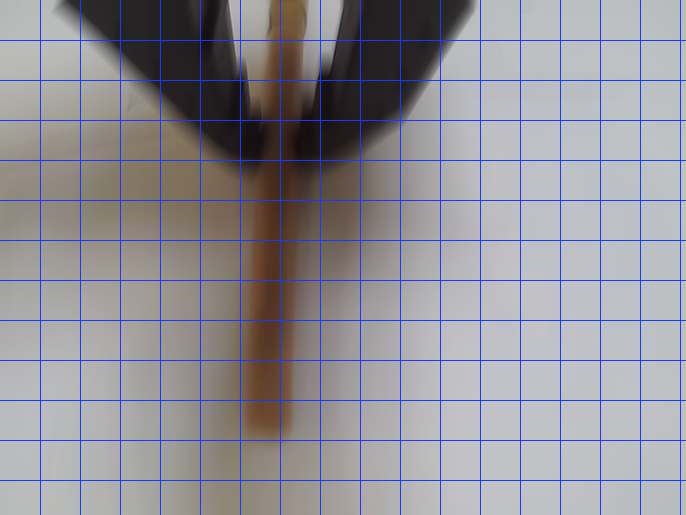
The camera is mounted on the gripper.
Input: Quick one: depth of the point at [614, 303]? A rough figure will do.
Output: approximately 9 centimetres
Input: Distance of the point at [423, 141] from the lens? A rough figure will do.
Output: approximately 10 centimetres
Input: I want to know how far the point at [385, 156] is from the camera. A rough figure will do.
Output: approximately 10 centimetres
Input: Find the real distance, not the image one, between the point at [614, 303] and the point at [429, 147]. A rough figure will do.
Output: approximately 8 centimetres
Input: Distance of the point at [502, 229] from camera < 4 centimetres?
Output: nope
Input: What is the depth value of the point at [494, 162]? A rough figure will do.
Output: approximately 10 centimetres
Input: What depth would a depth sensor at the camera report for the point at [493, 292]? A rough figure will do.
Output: approximately 9 centimetres
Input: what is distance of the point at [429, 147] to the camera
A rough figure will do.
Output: approximately 10 centimetres
